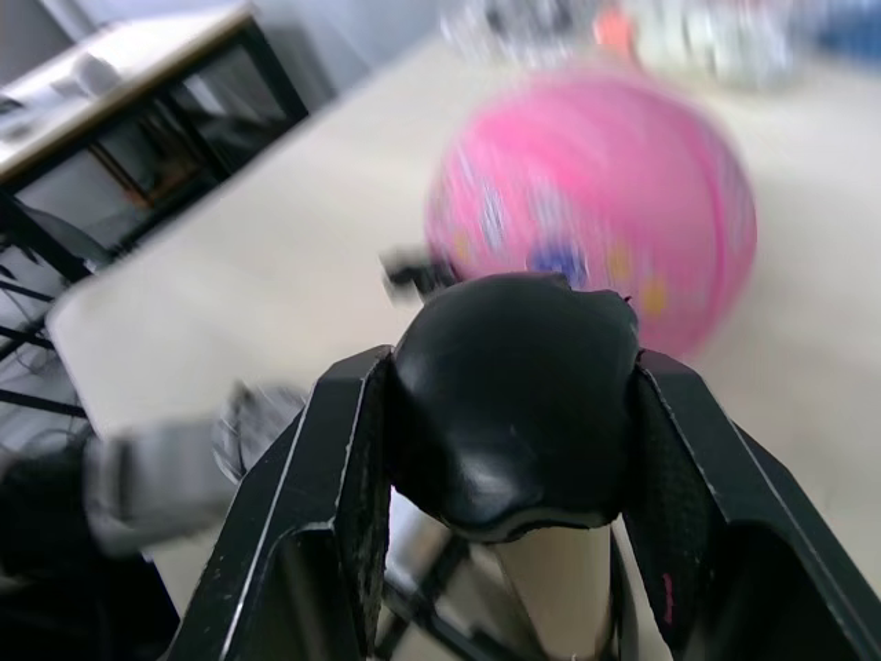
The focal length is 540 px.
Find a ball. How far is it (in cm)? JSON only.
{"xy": [592, 207], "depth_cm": 24.2}
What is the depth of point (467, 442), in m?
0.074
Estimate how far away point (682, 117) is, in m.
0.257
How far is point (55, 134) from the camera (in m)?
1.199
